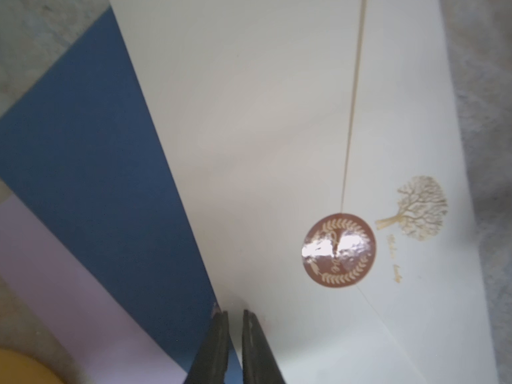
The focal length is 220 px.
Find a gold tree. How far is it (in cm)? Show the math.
Location: (423, 206)
Endpoints: (399, 199), (441, 228)
Span in pixels = sqrt((441 - 399)^2 + (228 - 199)^2) = 51 px
Actual span: about 2.3 cm
Depth = focal length * actual span / span in pixels = 220 * 2.3 / 51 = 9.9 cm
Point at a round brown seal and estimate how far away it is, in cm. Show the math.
Location: (339, 246)
Endpoints: (302, 250), (376, 250)
Span in pixels = 376 - 302 = 74 px
Actual span: about 3.3 cm
Depth = focal length * actual span / span in pixels = 220 * 3.3 / 74 = 9.8 cm
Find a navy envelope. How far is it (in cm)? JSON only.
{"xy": [71, 147], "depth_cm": 8.6}
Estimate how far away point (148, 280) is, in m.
0.096
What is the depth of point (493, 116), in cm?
9.1
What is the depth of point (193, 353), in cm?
10.2
